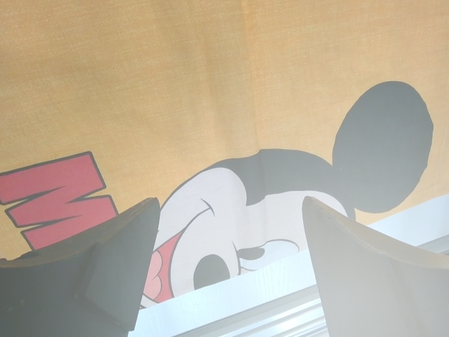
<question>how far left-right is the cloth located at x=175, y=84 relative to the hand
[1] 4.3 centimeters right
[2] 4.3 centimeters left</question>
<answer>2</answer>
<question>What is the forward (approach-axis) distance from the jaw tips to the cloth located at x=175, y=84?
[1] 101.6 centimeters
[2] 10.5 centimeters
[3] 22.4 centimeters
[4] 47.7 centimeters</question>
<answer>2</answer>
